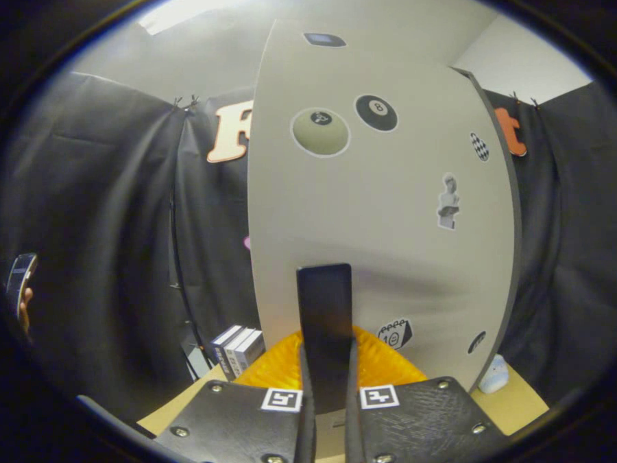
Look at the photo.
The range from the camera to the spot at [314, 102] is 15 cm.
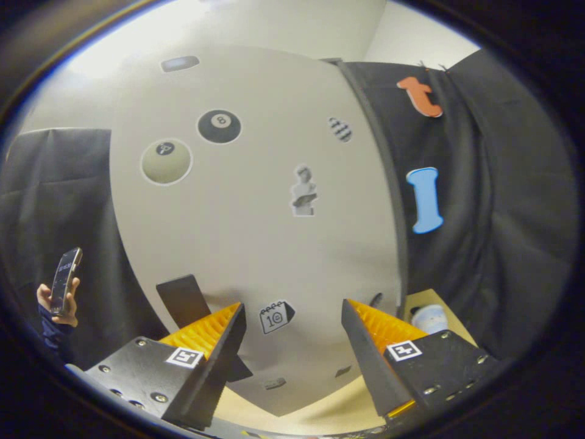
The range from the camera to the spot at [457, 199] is 63 cm.
